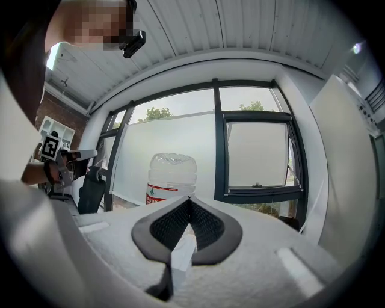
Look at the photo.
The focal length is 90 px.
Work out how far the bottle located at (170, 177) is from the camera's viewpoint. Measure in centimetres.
35 centimetres

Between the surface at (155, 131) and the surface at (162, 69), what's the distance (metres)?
0.98 metres

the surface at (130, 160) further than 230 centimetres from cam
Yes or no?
no

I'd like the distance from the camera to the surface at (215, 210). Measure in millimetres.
74 millimetres

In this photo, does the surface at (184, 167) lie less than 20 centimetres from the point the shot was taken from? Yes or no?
no

